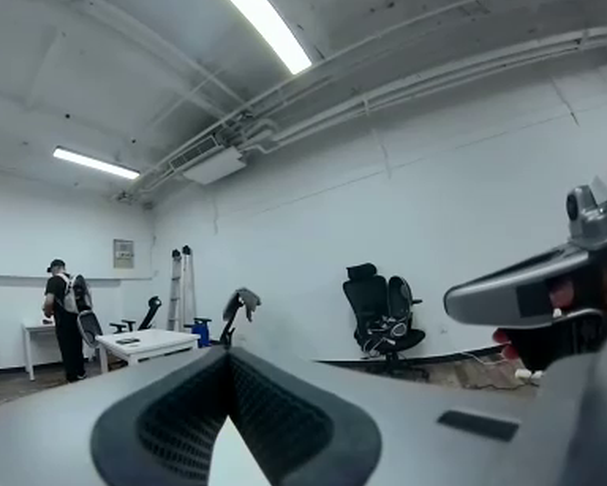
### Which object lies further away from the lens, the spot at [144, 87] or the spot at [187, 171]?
spot at [187, 171]

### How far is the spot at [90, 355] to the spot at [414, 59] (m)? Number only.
6.38

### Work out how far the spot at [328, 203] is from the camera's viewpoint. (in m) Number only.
3.06

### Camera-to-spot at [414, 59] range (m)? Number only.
2.58

